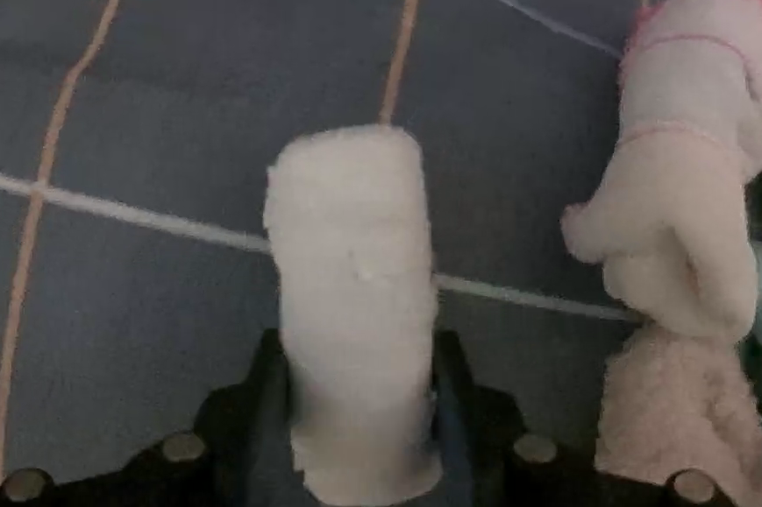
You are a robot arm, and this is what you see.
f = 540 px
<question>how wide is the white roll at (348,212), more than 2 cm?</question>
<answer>Yes.</answer>
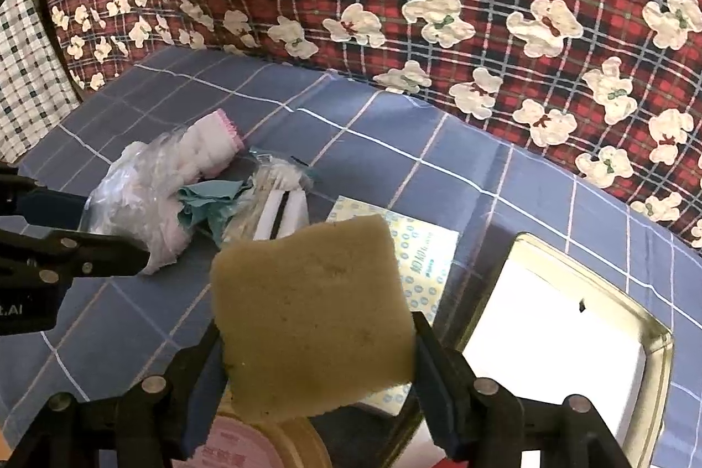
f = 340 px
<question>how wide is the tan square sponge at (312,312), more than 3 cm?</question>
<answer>Yes.</answer>
